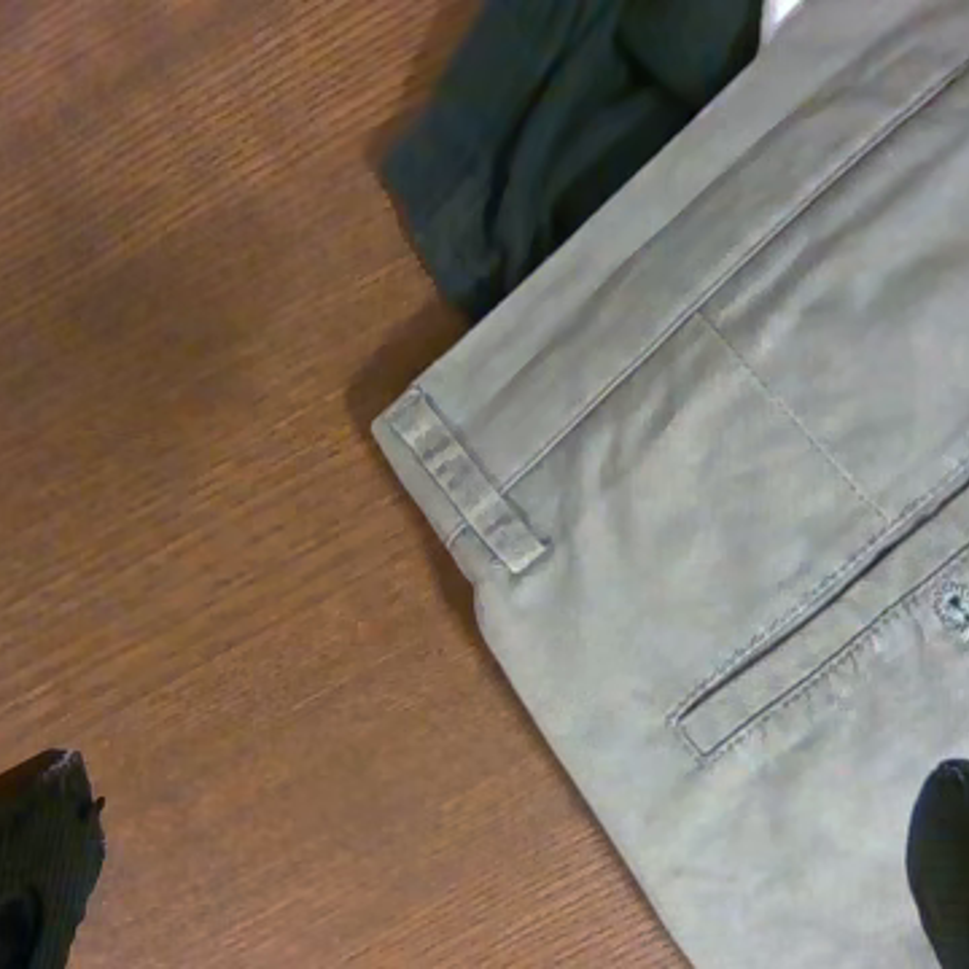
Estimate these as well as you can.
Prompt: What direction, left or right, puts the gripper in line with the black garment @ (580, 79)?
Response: Right

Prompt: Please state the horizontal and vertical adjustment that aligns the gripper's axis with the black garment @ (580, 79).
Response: 18 mm right, 72 mm up

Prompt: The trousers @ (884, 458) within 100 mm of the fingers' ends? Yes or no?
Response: No

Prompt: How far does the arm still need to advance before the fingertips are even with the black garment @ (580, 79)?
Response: 174 mm

